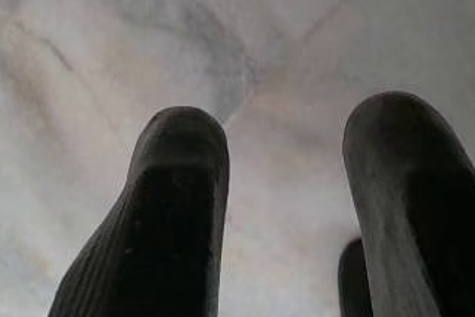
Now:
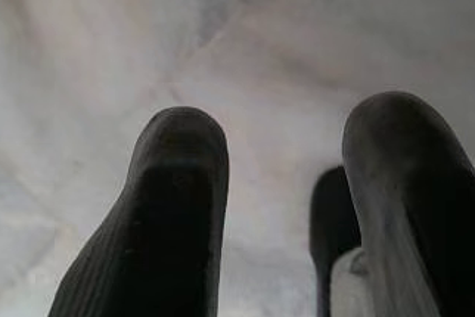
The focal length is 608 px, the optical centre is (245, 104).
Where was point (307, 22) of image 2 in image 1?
[317, 98]
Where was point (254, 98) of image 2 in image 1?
[272, 175]
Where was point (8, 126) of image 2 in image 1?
[35, 222]
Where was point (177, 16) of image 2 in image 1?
[192, 103]
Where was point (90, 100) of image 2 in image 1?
[114, 191]
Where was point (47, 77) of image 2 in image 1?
[71, 172]
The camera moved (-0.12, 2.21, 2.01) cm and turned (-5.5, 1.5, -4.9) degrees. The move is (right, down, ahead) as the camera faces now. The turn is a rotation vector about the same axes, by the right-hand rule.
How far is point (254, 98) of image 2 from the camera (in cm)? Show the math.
Match in image 1: (272, 175)
Lens distortion: small
Without the rotation = (272, 175) rotated by (5.5, -1.5, 4.9) degrees = (252, 118)
Disparity in y = 118 - 98 = 20 px
Pixels from centre = 118 - 104 = 14 px
Depth = (focal length * move down - pixels from centre * move ahead) / disparity = (608 * 2.21 - 14 * 2.01) / 20 = (1343.68 - 28.14) / 20 = 1315.54 / 20 = 65.8 cm
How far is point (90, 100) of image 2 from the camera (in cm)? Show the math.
Match in image 1: (114, 191)
Lens distortion: small
Without the rotation = (114, 191) rotated by (5.5, -1.5, 4.9) degrees = (94, 120)
Disparity in y = 120 - 100 = 20 px
Pixels from centre = 120 - 104 = 16 px
Depth = (focal length * move down - pixels from centre * move ahead) / disparity = (608 * 2.21 - 16 * 2.01) / 20 = (1343.68 - 32.16) / 20 = 1311.52 / 20 = 65.6 cm
